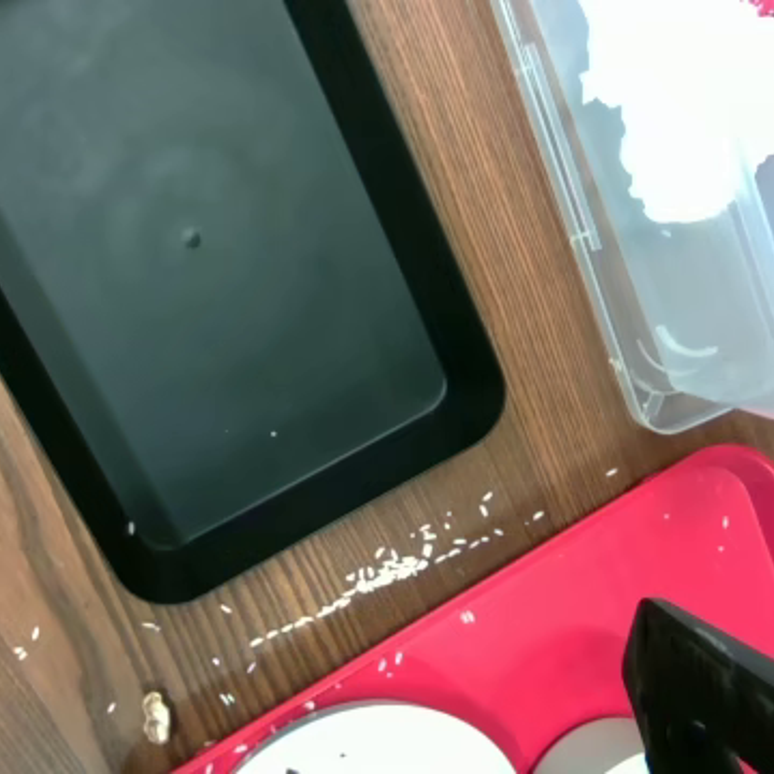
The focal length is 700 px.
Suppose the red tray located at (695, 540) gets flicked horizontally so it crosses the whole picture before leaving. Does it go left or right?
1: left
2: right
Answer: 1
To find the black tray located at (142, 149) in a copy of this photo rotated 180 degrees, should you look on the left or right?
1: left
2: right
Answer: 2
